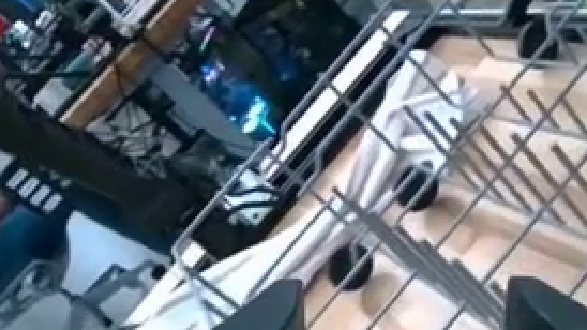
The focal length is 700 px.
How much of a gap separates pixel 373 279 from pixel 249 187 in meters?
0.334

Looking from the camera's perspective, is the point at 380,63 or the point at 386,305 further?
the point at 380,63

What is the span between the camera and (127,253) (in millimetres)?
3043

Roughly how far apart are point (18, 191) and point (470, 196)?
2351mm

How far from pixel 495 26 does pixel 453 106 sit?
0.451ft

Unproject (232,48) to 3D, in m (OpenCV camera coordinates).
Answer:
(-0.284, -0.557, 3.396)

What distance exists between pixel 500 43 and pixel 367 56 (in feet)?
0.924

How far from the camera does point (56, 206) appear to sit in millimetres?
2674

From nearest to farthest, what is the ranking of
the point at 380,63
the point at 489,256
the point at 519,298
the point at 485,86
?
the point at 519,298 < the point at 489,256 < the point at 485,86 < the point at 380,63

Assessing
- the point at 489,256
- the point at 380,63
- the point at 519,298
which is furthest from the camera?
the point at 380,63

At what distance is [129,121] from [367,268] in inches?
89.59

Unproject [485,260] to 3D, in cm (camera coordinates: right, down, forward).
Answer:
(14.6, 7.3, 51.7)

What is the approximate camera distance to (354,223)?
26.64 inches

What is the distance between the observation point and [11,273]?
8.700ft

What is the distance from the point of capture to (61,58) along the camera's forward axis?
2.929 meters

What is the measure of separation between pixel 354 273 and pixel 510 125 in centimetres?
19.2

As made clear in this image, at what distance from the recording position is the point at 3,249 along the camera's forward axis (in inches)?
103.98

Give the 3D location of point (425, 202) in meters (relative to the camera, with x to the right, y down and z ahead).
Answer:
(0.121, 0.034, 0.624)

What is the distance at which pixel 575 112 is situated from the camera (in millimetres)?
528

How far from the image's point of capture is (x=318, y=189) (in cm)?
81.6

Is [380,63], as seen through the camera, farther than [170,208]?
Yes

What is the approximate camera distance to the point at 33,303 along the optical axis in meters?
2.697

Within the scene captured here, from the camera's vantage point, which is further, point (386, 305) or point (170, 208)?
point (170, 208)
